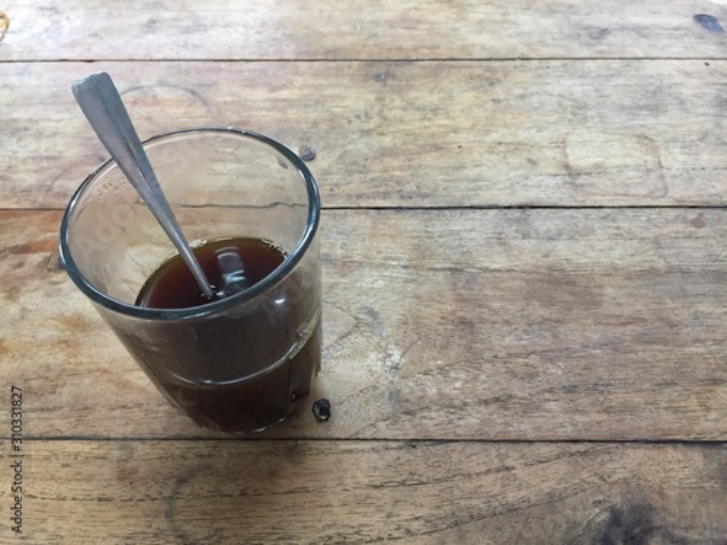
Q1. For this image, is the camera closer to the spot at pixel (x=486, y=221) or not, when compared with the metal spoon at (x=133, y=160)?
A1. no

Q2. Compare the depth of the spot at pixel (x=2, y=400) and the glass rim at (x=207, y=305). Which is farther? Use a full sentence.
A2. For the spot at pixel (x=2, y=400) versus the glass rim at (x=207, y=305), the deeper object is the spot at pixel (x=2, y=400).

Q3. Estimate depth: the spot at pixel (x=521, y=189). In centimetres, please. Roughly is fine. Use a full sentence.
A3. The estimated depth of the spot at pixel (x=521, y=189) from the camera is 49 centimetres.

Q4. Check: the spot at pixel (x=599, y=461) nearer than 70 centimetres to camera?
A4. yes

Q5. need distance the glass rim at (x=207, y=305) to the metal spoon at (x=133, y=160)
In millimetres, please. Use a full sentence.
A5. The actual distance between the glass rim at (x=207, y=305) and the metal spoon at (x=133, y=160) is close to 55 millimetres.

